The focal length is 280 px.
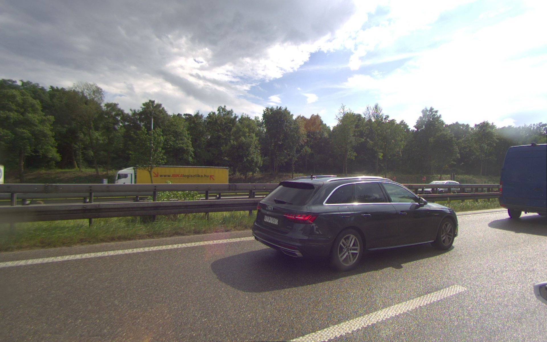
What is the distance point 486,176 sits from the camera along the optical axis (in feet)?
244

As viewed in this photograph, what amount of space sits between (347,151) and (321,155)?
25.7 feet

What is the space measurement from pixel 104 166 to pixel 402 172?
68.9 meters

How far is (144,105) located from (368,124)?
5430cm

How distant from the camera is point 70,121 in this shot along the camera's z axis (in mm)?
55611

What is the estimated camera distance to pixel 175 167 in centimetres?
4338

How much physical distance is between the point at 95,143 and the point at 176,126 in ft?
52.2

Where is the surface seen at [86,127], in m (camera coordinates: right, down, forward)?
(-39.06, -9.06, 57.83)

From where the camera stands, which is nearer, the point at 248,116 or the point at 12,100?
the point at 12,100

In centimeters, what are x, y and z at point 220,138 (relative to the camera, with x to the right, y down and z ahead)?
(-1142, -701, 5843)

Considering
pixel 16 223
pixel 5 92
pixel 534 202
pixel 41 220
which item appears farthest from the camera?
pixel 5 92

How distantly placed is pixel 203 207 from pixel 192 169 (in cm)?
3867

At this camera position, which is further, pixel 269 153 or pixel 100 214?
pixel 269 153

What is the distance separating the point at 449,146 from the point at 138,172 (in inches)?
2644

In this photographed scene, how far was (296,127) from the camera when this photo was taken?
5973 centimetres

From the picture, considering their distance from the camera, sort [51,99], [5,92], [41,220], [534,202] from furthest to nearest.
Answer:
[51,99] > [5,92] > [534,202] > [41,220]

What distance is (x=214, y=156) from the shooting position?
2345 inches

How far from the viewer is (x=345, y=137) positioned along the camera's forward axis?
64.2 metres

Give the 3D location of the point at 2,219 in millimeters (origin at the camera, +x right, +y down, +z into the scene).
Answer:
(-5125, 842, 5255)

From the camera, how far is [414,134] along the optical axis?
7773 cm

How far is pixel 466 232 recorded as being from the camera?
7191 millimetres

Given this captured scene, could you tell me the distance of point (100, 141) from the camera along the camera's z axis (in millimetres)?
53541

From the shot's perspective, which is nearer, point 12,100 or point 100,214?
point 100,214
